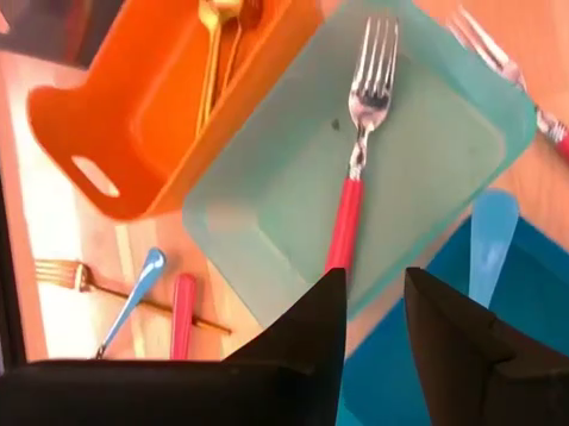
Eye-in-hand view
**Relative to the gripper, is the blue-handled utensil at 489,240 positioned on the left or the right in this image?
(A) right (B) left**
A

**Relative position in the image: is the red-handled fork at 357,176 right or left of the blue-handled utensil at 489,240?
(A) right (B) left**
B

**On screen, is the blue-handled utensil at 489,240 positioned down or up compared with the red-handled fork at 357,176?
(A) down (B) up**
A

